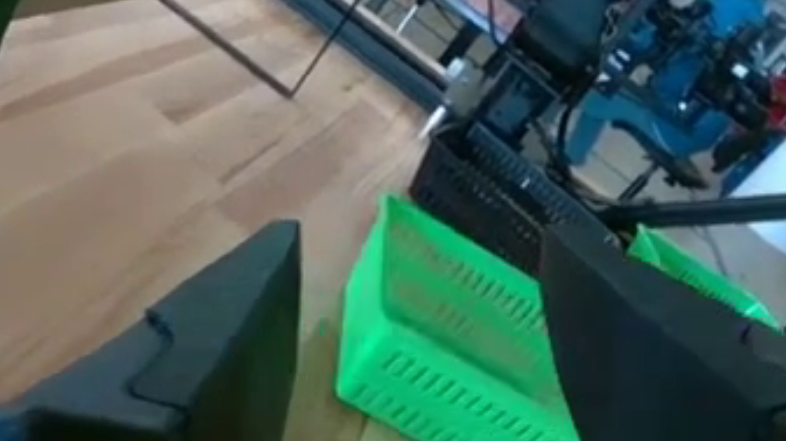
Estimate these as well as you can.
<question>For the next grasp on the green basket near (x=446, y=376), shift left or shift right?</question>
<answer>Right.</answer>
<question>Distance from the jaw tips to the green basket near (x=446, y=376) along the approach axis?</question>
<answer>Approx. 17.9cm.</answer>
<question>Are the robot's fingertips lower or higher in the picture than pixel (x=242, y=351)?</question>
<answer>Higher.</answer>
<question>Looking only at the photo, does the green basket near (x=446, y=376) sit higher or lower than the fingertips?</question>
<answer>Lower.</answer>
